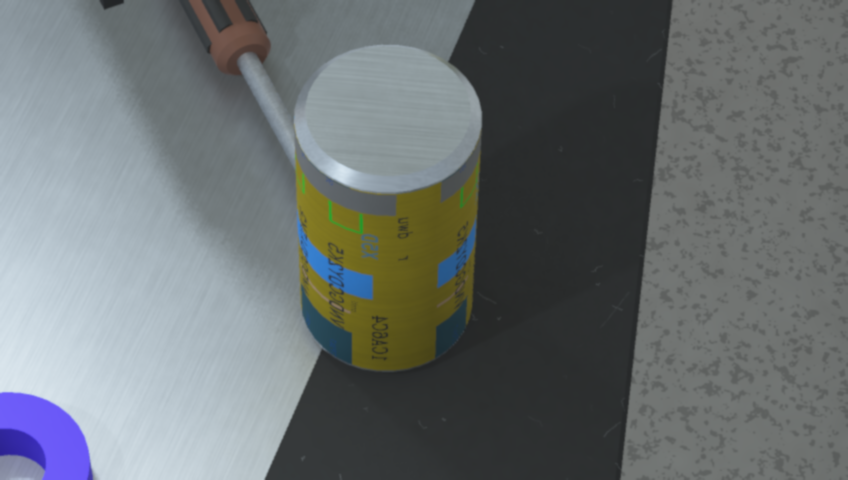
Guess how far pixel (288, 168) is from the lens. Round it.
Answer: About 109 cm.
Guess how far the can at (387, 205) is from the lens. Round it.
Answer: About 94 cm.
Guess how far pixel (295, 125) is from the lens. Round it.
Answer: About 95 cm.
Guess how far pixel (179, 110) is from the lens. Round it.
Answer: About 110 cm.
